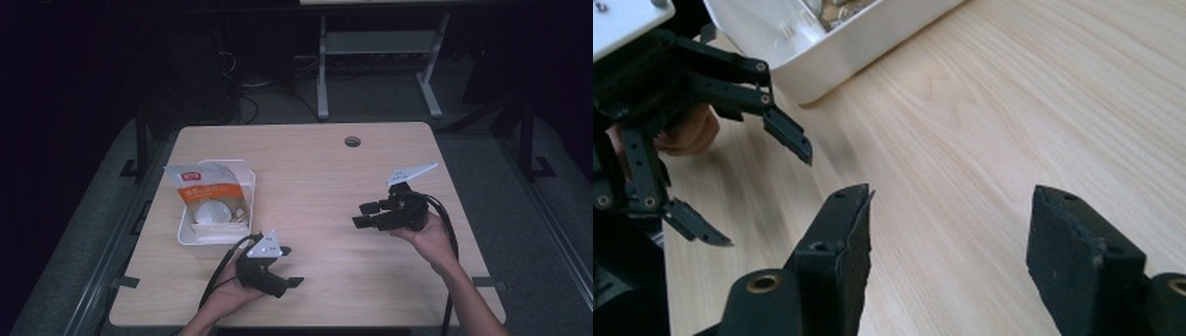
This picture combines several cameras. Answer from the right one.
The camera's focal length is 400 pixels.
- What distance separates the white tray at pixel (874, 22) from the camera? Say it as you would aloud.
- Thirty-two centimetres
- Estimate the camera's range to the spot at pixel (836, 297). Say it as you would aloud.
- Seven centimetres
- Please tell me whether the spot at pixel (1139, 308) or the spot at pixel (905, 331) is farther from the camera.
- The spot at pixel (905, 331)
- Estimate how far from the lens the spot at pixel (711, 256) is. Say it as you would aloud.
- Twenty-nine centimetres
